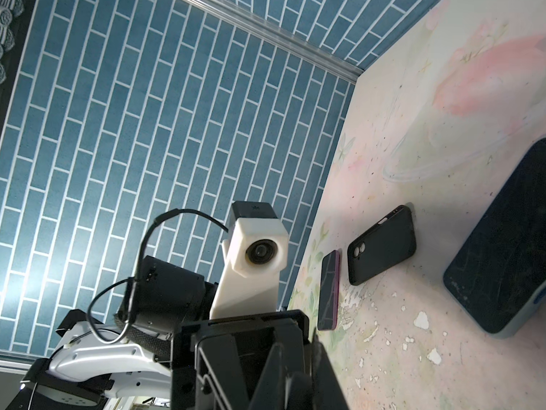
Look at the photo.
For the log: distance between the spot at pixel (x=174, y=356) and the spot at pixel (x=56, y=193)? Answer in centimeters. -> about 76 centimeters
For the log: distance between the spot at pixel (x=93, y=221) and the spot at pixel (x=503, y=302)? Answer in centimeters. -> about 86 centimeters
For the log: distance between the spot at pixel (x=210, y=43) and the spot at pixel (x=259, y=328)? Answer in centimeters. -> about 77 centimeters
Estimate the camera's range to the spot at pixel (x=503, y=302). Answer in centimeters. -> about 17 centimeters
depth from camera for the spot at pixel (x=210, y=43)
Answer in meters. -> about 0.72 meters
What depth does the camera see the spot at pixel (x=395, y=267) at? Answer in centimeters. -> about 32 centimeters
